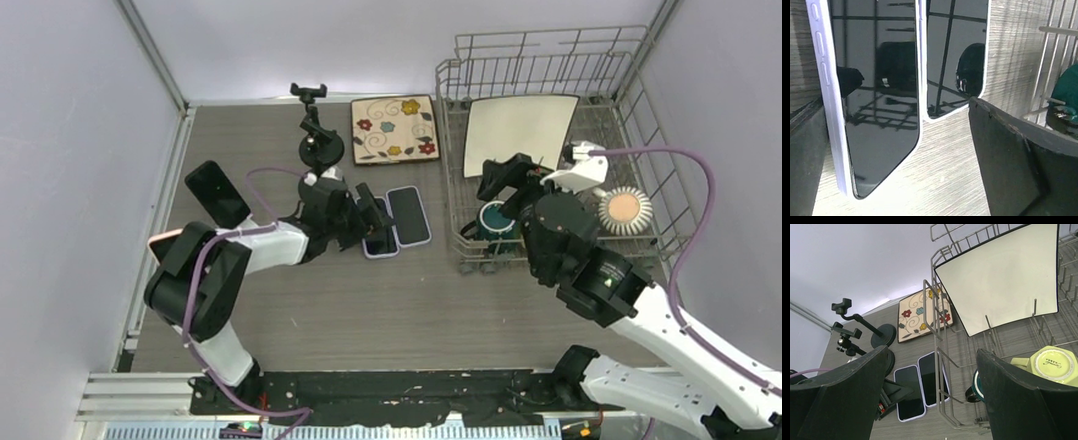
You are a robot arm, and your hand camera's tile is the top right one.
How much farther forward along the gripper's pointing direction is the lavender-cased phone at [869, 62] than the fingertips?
around 1.2 cm
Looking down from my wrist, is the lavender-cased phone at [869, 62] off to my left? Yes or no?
yes
